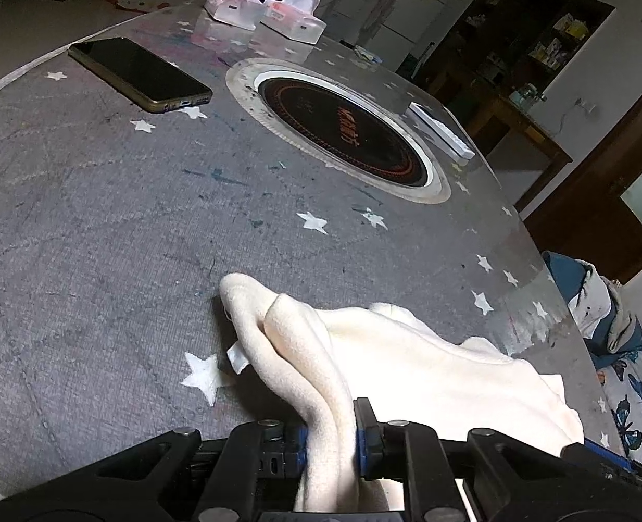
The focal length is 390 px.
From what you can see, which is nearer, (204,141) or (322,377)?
(322,377)

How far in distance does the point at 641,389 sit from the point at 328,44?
1542 mm

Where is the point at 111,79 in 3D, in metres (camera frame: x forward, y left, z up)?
(0.281, 0.185, 0.167)

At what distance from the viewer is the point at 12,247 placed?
0.474ft

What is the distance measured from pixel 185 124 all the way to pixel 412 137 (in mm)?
385

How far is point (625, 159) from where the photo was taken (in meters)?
1.879

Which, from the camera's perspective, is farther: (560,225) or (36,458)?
(560,225)

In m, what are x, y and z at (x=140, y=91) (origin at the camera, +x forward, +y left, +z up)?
(0.278, 0.150, 0.146)

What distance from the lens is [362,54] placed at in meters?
0.887

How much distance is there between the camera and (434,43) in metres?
4.088

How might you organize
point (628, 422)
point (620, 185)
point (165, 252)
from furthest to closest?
1. point (620, 185)
2. point (628, 422)
3. point (165, 252)

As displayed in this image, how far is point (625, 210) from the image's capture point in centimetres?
186.8

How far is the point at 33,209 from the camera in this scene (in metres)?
0.165

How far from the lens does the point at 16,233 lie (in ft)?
0.493

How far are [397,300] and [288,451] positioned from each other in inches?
6.86

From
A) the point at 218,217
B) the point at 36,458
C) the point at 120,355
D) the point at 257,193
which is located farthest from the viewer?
the point at 257,193

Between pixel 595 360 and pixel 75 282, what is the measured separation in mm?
1627

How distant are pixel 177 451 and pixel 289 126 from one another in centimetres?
34.8

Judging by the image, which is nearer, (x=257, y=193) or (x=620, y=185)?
(x=257, y=193)

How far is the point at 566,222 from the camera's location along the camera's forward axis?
7.326 ft

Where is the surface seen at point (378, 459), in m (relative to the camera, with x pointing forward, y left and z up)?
(0.094, -0.016, -0.054)

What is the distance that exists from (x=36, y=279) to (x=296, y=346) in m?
0.124

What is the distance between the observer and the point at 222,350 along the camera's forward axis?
0.552 feet
